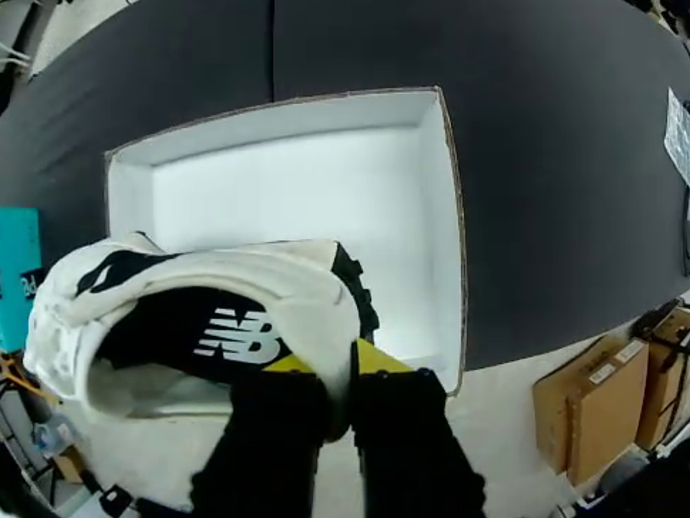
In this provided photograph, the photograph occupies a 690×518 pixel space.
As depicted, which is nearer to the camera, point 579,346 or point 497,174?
point 497,174

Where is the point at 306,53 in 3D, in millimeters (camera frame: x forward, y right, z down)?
(328, -50, -271)

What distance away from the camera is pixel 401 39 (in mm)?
319

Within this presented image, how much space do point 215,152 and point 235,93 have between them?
0.09 meters

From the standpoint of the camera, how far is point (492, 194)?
1.111 feet

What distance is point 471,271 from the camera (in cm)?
35.2

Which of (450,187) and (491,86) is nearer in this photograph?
(450,187)

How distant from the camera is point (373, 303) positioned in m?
0.36

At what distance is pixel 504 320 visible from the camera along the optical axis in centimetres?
35.7

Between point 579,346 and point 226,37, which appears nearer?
point 226,37

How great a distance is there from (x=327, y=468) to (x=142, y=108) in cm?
164.4

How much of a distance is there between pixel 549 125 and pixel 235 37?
47.4cm

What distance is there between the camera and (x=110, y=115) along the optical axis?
13.80 inches

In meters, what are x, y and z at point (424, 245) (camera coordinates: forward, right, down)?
(0.342, 0.093, -0.015)

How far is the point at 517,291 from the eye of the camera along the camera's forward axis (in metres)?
0.35

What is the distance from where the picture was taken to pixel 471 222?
0.34m

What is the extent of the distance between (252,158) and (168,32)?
310 mm

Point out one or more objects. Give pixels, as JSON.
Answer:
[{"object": "shoe", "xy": [199, 328]}]
